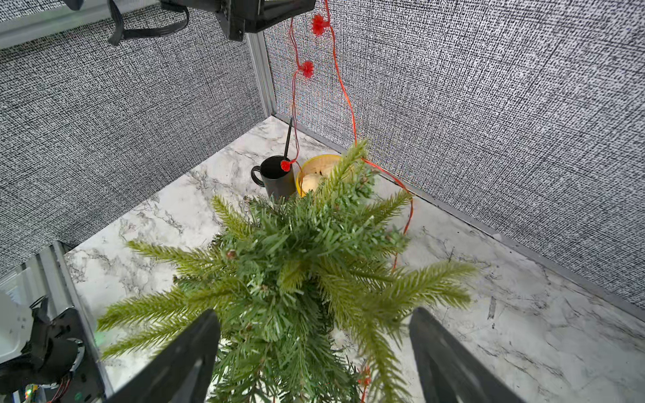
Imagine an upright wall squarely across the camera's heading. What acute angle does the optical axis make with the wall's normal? 52°
